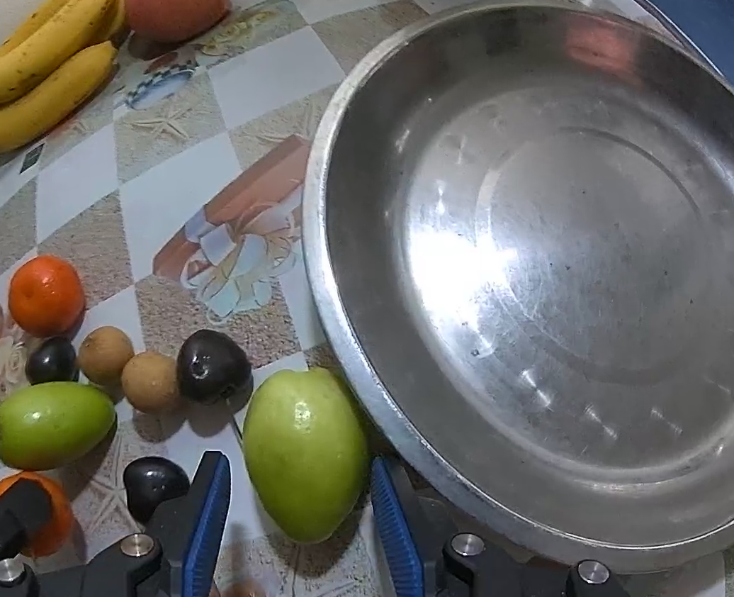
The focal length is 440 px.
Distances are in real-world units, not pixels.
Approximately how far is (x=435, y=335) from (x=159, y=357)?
0.10 m

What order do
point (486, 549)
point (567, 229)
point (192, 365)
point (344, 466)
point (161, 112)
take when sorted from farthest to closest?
point (161, 112) > point (567, 229) > point (192, 365) > point (344, 466) > point (486, 549)

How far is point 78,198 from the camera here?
0.21 meters

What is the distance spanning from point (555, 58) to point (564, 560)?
0.21 metres

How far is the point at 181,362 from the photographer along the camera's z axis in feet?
0.47

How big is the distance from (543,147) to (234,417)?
174mm

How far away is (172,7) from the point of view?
0.21 metres

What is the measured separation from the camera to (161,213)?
19.2cm

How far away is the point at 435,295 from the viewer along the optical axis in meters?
0.16

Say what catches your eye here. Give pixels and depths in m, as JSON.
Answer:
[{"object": "pale green fruit", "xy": [304, 449], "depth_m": 0.115}, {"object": "large steel plate", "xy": [582, 261], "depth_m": 0.158}]

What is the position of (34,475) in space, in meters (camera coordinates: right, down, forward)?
(-0.133, 0.069, 0.127)

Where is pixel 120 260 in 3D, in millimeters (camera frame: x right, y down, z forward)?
(-119, -22, 189)

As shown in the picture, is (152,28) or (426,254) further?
(152,28)

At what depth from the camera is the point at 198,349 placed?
0.14 metres

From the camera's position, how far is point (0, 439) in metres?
0.12

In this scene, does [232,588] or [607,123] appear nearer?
[232,588]

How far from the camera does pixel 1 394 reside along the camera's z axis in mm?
177

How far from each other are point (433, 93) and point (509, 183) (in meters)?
0.05
